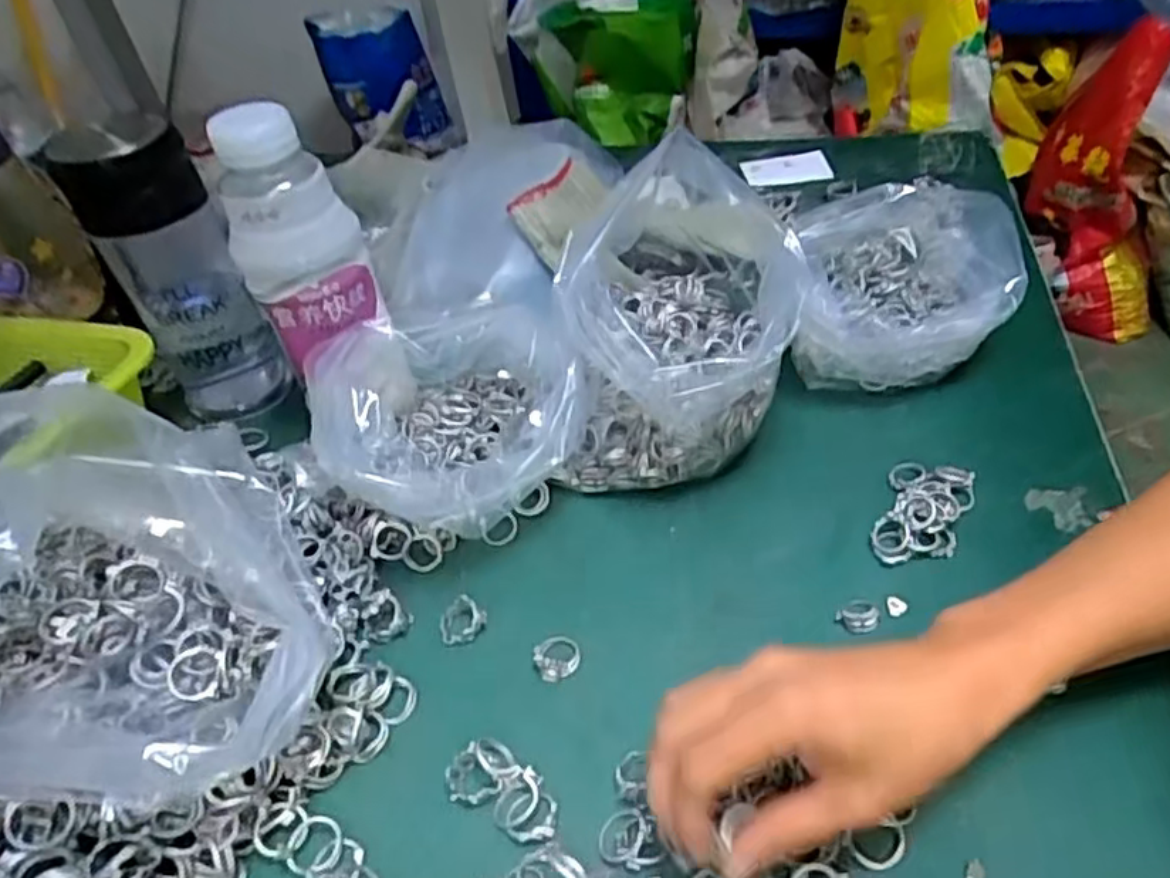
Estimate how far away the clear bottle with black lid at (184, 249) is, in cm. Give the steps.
Opposite edges: (95, 127), (264, 409)
Real size ≈ 20.3 cm
Apparent size = √((264 - 95)² + (409 - 127)²) = 329 px
Focal length ≈ 850 px
Distance from the camera = focal length · real size / apparent size = 850 · 20.3 / 329 = 52.4 cm
